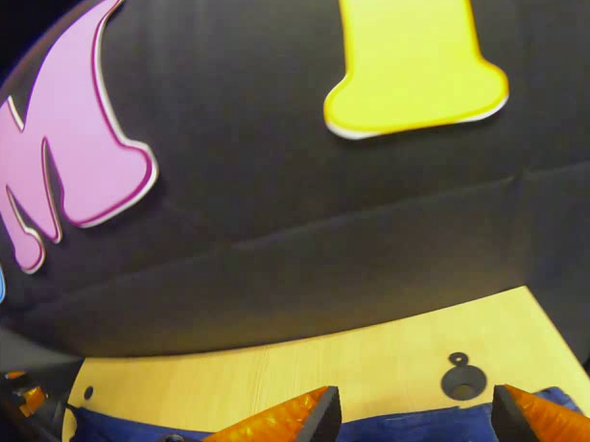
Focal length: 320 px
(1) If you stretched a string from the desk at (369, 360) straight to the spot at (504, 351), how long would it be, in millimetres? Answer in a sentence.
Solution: Taking depth into account, the desk at (369, 360) and the spot at (504, 351) are 169 mm apart.
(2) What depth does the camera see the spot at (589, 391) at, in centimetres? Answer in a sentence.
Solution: Looking through the camera, the spot at (589, 391) is about 15.1 cm away.
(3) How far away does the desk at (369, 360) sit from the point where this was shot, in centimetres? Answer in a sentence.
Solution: The depth of the desk at (369, 360) is 34.1 cm.
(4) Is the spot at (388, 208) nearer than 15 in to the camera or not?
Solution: Yes
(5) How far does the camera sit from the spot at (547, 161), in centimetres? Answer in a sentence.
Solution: The camera is separated from the spot at (547, 161) by 22.0 cm.
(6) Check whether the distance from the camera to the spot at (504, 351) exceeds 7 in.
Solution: Yes
